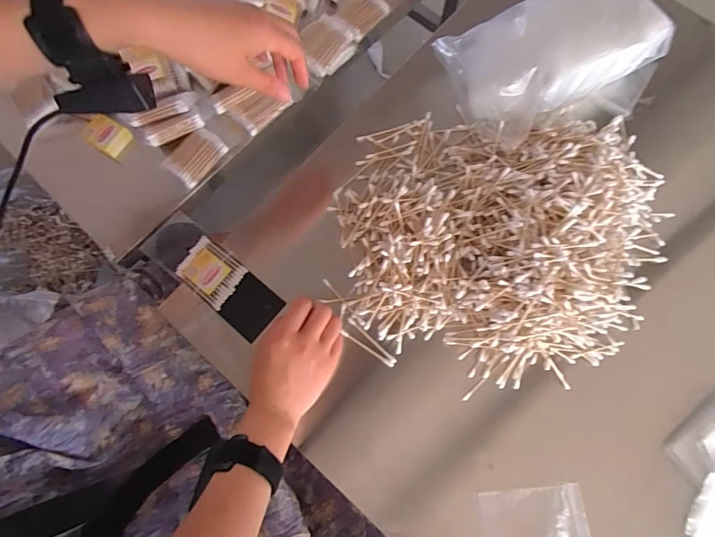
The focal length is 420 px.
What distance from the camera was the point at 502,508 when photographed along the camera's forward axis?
437 millimetres

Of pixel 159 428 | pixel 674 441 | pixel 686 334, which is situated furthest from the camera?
pixel 686 334

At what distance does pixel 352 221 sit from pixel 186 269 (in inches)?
8.12

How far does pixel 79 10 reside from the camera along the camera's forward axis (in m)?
0.29

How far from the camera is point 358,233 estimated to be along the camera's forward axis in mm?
491

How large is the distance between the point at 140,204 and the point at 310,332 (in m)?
0.31

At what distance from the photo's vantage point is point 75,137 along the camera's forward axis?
0.58 metres

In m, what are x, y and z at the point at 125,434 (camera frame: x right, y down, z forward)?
(-0.274, 0.195, 0.491)

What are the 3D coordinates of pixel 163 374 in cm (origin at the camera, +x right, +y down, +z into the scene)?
(-22.5, 12.3, 48.4)

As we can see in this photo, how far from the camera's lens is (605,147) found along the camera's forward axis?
47.9 centimetres

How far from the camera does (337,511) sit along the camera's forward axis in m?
0.49

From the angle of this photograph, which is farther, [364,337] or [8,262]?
[8,262]

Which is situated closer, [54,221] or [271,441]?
[271,441]

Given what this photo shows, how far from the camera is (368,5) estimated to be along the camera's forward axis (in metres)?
0.59

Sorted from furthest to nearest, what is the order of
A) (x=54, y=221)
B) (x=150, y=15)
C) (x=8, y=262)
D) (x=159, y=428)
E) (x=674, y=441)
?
(x=54, y=221) → (x=8, y=262) → (x=159, y=428) → (x=674, y=441) → (x=150, y=15)

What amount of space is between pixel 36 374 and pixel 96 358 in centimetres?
5.6

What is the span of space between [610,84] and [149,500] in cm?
78.3

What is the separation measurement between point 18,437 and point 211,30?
0.41 metres

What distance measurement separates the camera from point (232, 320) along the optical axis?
482 mm

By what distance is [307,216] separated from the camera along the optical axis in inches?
29.18

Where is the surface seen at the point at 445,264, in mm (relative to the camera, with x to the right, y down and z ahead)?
(100, -4, 469)

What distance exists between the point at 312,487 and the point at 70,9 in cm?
52.7

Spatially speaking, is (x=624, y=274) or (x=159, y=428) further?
(x=159, y=428)
